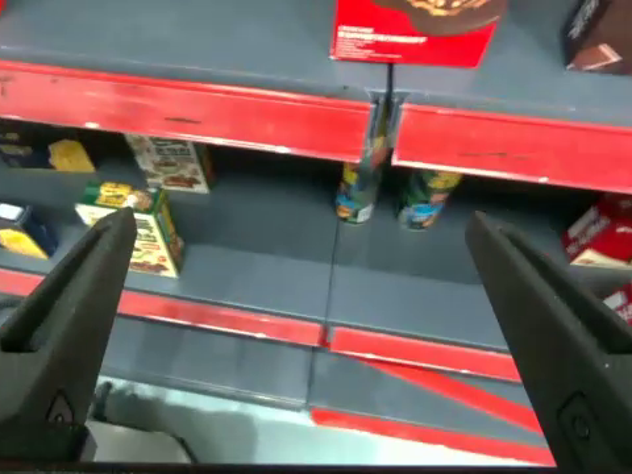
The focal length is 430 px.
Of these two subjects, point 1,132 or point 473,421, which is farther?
point 473,421

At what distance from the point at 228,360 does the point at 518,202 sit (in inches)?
27.75

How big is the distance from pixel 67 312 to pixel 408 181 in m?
0.651

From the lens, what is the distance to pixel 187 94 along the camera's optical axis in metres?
0.284

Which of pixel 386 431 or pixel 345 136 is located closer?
pixel 345 136

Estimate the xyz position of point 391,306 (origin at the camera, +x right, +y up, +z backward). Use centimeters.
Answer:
(11.2, -10.5, -67.3)

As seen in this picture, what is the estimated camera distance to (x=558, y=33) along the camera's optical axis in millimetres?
330

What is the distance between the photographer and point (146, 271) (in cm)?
64.4

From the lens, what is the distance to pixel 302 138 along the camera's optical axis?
11.72 inches

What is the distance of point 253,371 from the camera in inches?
40.00

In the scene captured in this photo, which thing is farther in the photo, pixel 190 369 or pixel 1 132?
pixel 190 369

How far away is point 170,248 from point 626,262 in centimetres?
67.6

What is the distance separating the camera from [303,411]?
112.0 cm

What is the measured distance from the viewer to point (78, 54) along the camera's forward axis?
28.5 cm

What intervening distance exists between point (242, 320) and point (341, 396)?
456mm

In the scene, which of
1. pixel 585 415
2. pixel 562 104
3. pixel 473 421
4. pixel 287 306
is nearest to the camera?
pixel 585 415

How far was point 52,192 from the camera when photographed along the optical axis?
2.380 ft

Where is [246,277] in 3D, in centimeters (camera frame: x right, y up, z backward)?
(-11.0, -6.3, -67.1)

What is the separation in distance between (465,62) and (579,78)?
0.078 m

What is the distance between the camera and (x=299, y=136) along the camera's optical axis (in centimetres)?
29.7

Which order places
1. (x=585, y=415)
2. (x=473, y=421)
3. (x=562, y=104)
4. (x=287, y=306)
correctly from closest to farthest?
(x=585, y=415) < (x=562, y=104) < (x=287, y=306) < (x=473, y=421)

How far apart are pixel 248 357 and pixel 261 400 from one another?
104mm

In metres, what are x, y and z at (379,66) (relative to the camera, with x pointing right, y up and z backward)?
(0.042, 0.115, -0.298)
